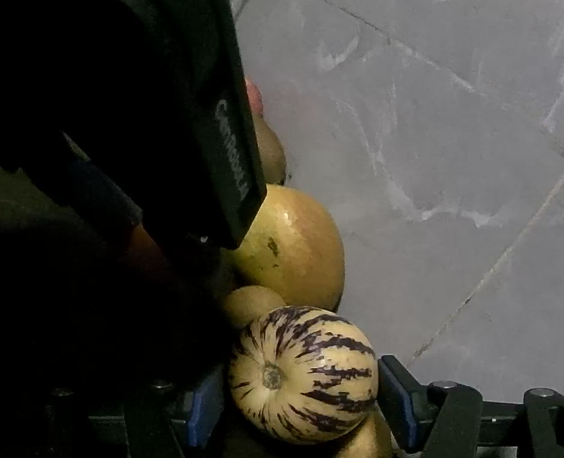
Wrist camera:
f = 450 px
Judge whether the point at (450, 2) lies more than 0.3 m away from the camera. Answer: No
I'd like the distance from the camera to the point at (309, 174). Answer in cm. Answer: 27.3 cm
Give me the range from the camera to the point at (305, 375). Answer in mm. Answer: 121 mm
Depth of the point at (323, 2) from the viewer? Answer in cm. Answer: 32.1 cm
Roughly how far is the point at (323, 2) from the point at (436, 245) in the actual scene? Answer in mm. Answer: 243 mm
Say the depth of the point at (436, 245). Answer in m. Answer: 0.166 m
